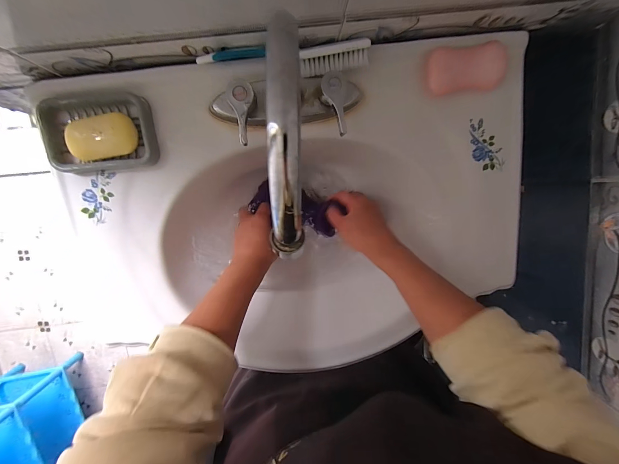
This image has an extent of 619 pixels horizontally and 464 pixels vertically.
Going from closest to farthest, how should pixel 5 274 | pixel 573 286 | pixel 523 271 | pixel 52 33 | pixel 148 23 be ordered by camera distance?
pixel 52 33, pixel 148 23, pixel 573 286, pixel 523 271, pixel 5 274

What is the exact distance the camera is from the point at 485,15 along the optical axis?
1.028 ft

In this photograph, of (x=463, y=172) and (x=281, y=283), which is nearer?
(x=463, y=172)

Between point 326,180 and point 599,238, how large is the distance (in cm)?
39.6

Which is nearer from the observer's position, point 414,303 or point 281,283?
point 414,303

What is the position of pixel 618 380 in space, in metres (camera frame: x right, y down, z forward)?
(0.431, 0.207, 0.395)

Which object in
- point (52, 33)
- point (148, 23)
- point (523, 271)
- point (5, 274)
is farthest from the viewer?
point (5, 274)

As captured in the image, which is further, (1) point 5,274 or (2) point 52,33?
(1) point 5,274

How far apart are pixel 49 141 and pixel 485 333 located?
50.2 cm

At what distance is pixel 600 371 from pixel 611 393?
2.9 cm

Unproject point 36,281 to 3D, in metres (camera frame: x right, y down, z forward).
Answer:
(-1.069, 0.194, 1.106)

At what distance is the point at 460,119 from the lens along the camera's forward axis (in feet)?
1.198

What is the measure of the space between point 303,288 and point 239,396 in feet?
0.627

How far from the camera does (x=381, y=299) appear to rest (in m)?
0.439

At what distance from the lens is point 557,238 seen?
0.462m

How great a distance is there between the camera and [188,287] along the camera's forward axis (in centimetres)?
40.3

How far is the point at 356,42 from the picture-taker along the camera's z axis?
0.308 meters

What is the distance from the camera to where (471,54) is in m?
0.335

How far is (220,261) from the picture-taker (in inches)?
17.61

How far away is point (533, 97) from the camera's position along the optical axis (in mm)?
467

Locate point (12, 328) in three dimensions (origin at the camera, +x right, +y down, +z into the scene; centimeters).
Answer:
(-117.6, 38.2, 112.1)

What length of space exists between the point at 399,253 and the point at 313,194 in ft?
0.619

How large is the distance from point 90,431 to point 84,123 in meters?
0.305
